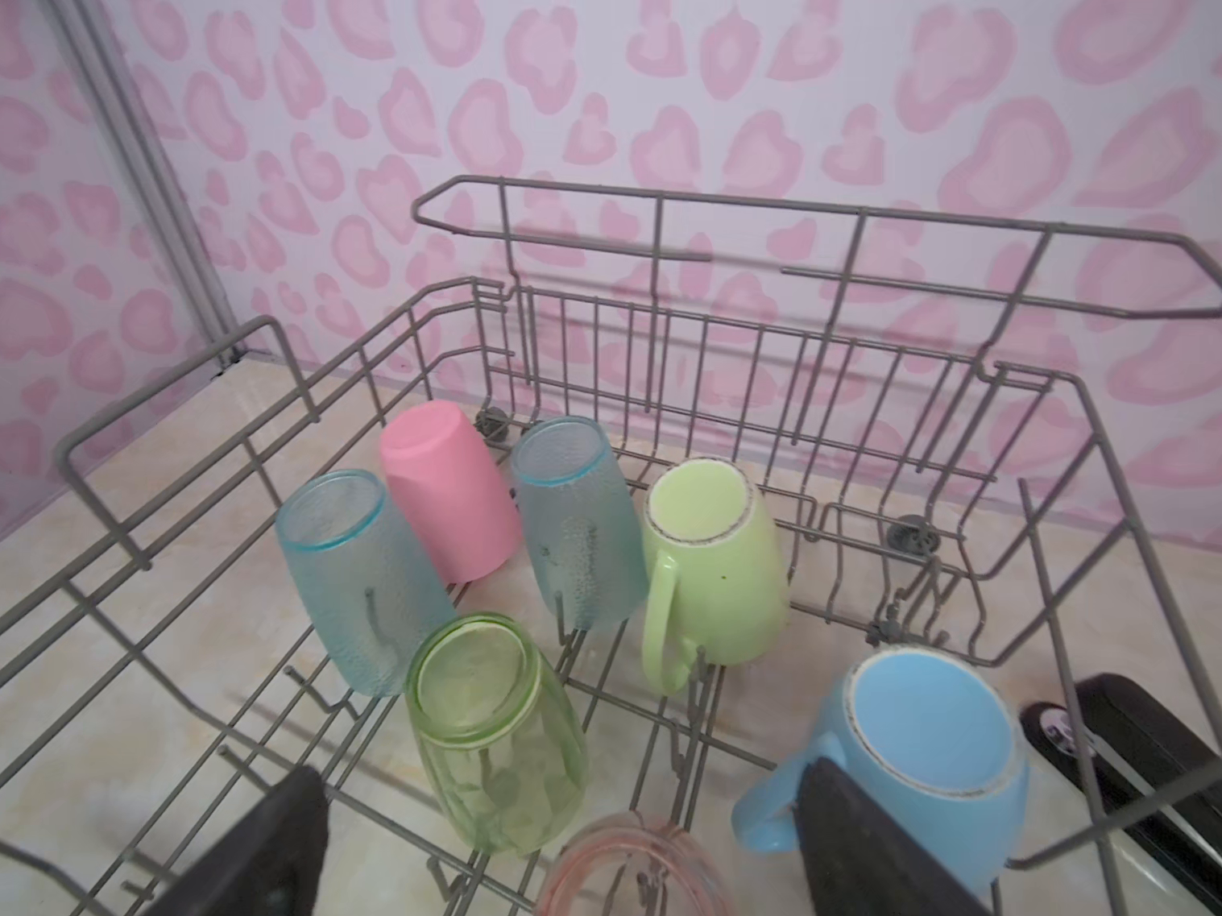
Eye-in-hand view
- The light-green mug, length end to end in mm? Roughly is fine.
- 114 mm
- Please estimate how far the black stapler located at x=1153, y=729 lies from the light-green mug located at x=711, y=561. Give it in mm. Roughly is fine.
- 256 mm
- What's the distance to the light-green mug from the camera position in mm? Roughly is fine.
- 273 mm
